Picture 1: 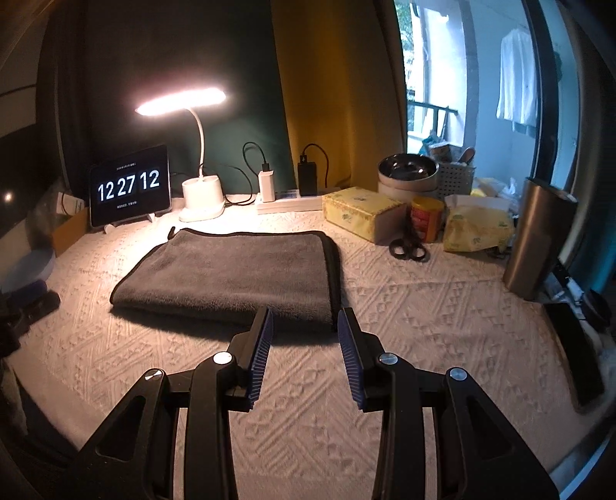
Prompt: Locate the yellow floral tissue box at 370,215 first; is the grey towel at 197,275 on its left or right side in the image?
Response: left

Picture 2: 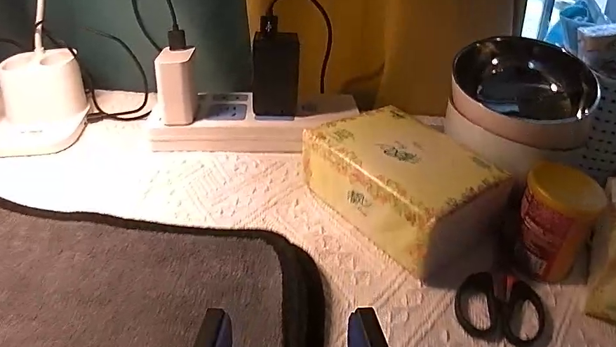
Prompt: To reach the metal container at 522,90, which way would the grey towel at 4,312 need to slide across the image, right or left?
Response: right

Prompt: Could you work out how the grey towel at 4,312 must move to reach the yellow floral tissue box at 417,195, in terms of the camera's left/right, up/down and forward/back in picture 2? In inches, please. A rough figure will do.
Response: 9 to the right / 3 up / 1 forward

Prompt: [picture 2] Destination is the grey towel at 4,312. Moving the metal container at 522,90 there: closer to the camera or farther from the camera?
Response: closer

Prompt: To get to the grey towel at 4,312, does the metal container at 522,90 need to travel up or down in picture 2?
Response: down

